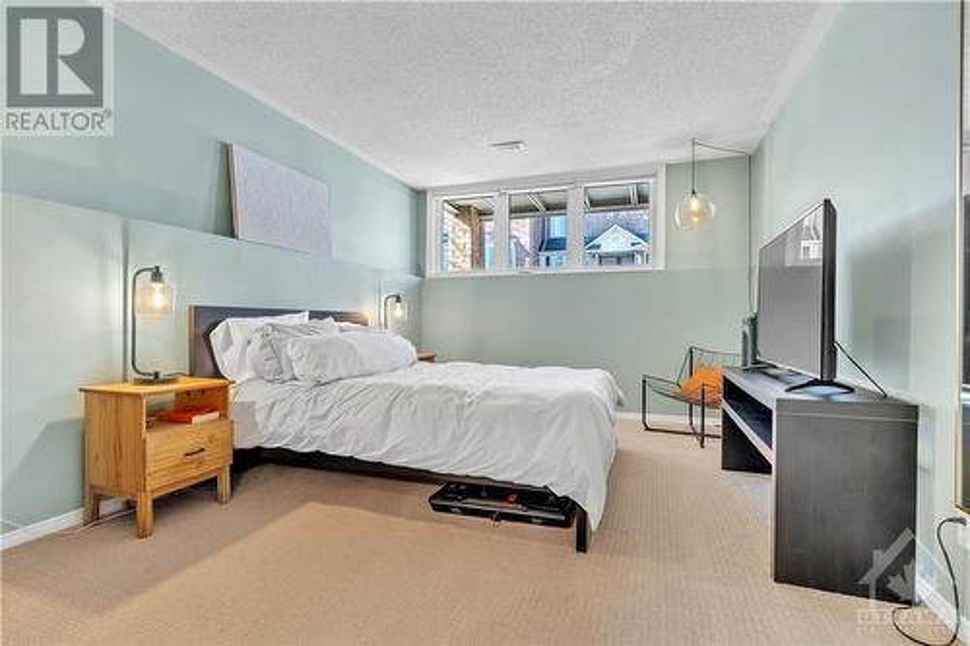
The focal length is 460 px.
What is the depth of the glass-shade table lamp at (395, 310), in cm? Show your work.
Opposite edges: (393, 293), (393, 329)
Real size ≈ 38.4 cm
Size in the image = 329 - 293 = 36 px
Distance from the camera = focal length * real size / size in the image = 460 * 38.4 / 36 = 490.7 cm
